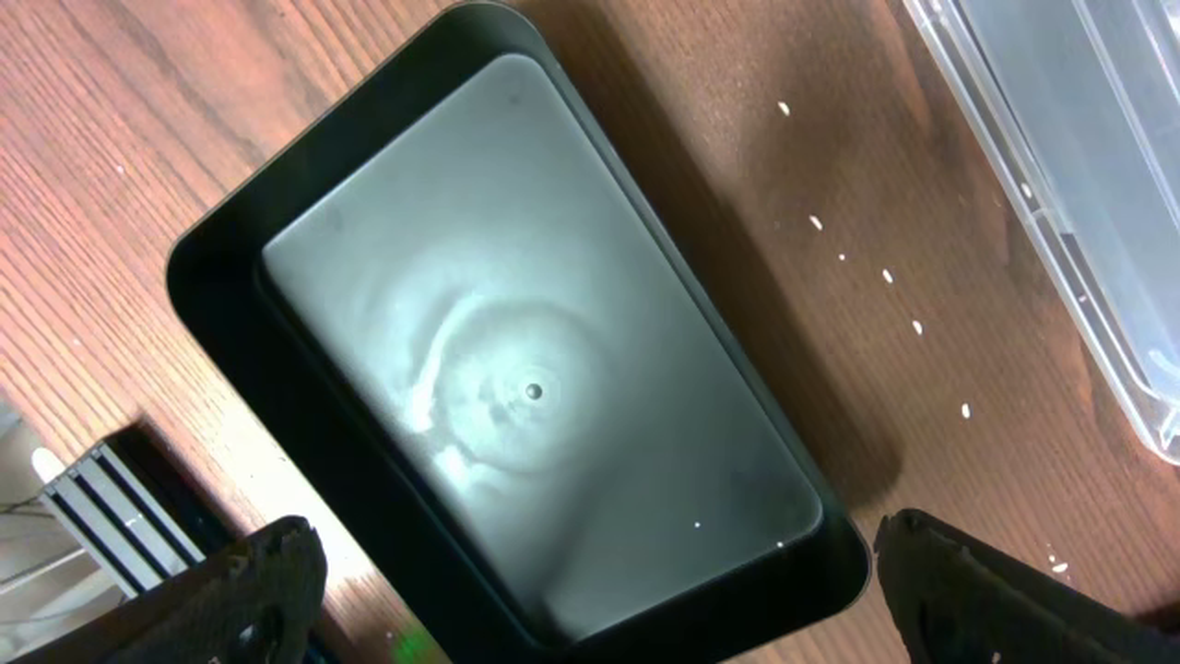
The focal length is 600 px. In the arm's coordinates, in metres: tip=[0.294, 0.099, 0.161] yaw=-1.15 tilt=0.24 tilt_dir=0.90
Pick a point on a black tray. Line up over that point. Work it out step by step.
Black tray: at (445, 307)
Where the gripper would land: (637, 317)
Error right in the image ≈ -0.087 m
Error up in the image ≈ 0.002 m
Image right, in the arm's axes = (cos(yaw), sin(yaw)) = (cos(-1.15), sin(-1.15)) = (0.408, -0.913)
Image up, in the arm's axes = (-sin(yaw), cos(yaw)) = (0.913, 0.408)
Move = error right × image right + error up × image up = -0.087 × (0.408, -0.913) + 0.002 × (0.913, 0.408) = (-0.034, 0.080) m
Goal = tip + move = (0.294, 0.099) + (-0.034, 0.080) = (0.260, 0.179) m
Length of the move = √((-0.034)² + 0.080²) = 0.087 m
Lined up before the move (within 0.02 m)? 0.087 ≥ 0.02, so no
